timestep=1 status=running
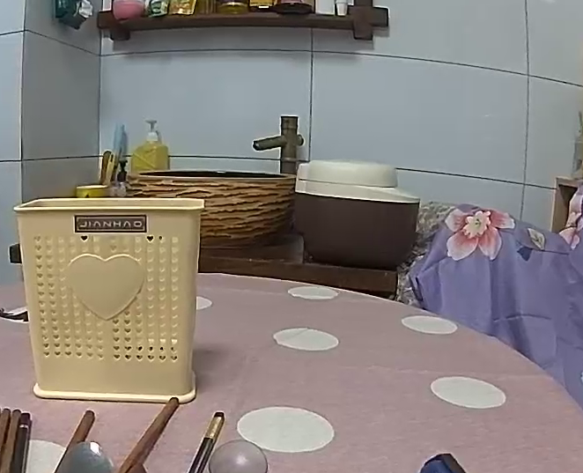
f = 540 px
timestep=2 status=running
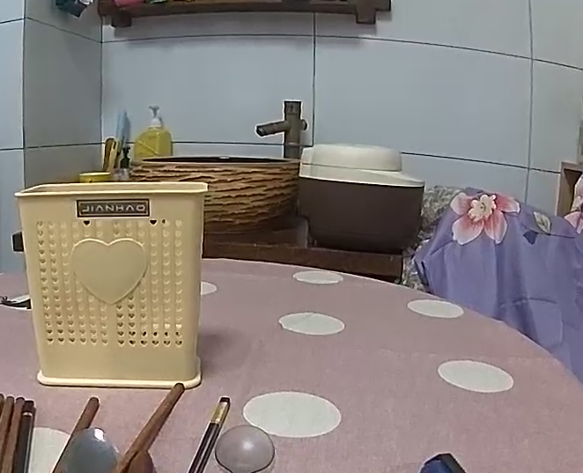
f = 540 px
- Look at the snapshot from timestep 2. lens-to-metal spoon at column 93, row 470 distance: 0.3 meters
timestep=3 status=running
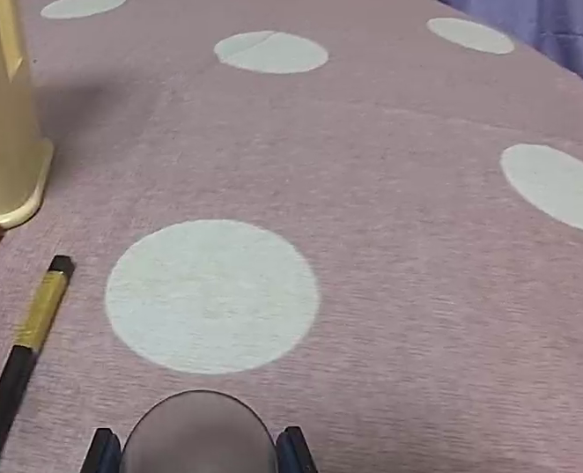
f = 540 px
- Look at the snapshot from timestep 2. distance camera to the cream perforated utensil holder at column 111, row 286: 0.4 meters
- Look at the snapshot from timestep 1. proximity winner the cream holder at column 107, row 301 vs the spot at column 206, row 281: the cream holder at column 107, row 301
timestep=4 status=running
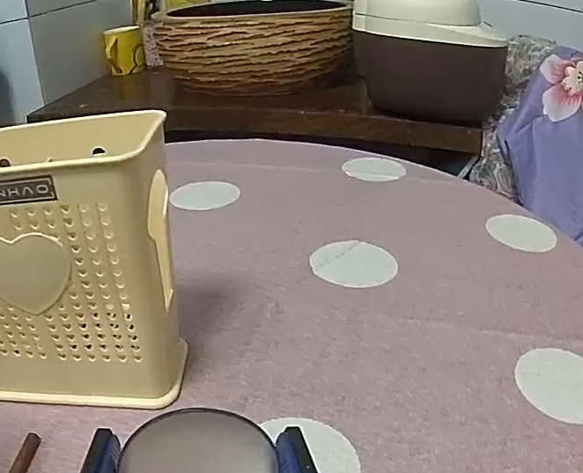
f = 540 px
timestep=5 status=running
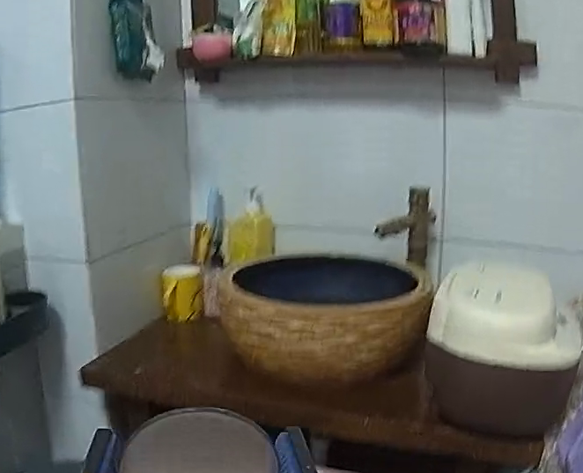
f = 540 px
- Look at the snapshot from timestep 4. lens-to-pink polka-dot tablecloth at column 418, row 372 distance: 0.3 meters
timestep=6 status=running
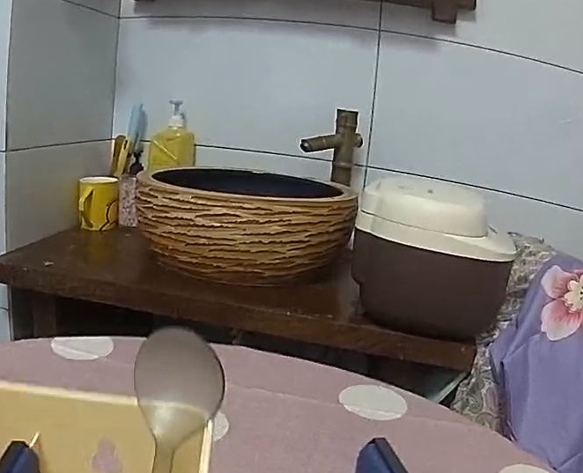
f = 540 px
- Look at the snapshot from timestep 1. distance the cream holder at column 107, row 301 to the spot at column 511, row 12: 1.4 meters
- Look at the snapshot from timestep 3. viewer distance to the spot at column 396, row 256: 0.2 meters
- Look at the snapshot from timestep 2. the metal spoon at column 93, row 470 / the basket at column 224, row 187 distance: 0.8 meters
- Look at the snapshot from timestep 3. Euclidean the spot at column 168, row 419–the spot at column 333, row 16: 0.4 meters
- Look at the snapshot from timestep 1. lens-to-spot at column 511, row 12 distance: 1.3 meters
